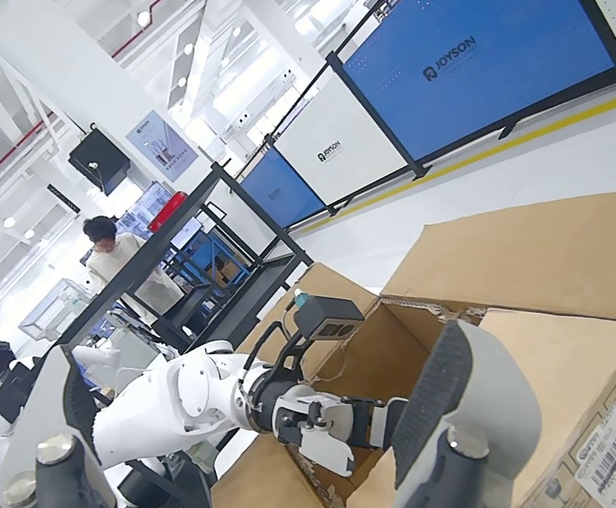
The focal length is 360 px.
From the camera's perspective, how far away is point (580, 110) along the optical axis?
216.0 cm

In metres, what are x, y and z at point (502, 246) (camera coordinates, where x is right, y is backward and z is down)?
(0.198, -0.397, -0.004)

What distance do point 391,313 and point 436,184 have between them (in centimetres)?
242.7

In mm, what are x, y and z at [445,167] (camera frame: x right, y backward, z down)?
(1009, -2917, -609)

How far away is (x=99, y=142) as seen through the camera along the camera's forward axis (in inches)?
156.19

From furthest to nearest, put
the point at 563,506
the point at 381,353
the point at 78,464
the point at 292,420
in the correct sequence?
the point at 381,353 → the point at 292,420 → the point at 563,506 → the point at 78,464

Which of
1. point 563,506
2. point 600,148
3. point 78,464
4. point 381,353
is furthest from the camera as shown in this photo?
point 600,148

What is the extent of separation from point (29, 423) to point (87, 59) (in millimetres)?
5003

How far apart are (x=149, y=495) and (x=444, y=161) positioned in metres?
2.897

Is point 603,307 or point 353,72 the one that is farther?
point 353,72

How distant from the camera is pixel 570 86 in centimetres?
214.8

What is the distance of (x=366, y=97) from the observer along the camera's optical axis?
9.614ft

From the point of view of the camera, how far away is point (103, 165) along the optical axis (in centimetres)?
396.1

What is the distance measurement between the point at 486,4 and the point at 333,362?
7.625 ft

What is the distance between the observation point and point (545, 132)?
88.98 inches

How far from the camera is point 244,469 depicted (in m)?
0.413

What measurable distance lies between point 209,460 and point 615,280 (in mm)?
1144

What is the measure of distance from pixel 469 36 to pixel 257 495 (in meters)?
2.570

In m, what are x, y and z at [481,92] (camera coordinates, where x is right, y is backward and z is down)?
(1.052, -2.457, -0.971)

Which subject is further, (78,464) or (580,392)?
(580,392)

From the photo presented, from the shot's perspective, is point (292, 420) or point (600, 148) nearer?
point (292, 420)

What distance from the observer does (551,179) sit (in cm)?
186.7

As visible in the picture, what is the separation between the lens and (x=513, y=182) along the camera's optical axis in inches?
82.13
